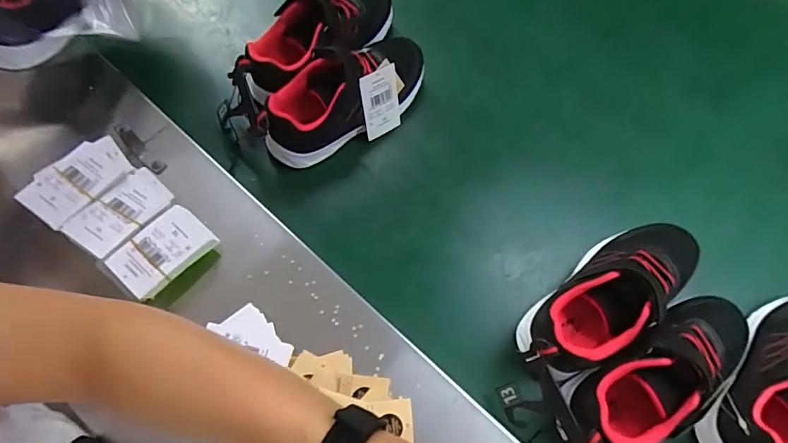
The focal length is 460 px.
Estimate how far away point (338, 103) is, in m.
0.48
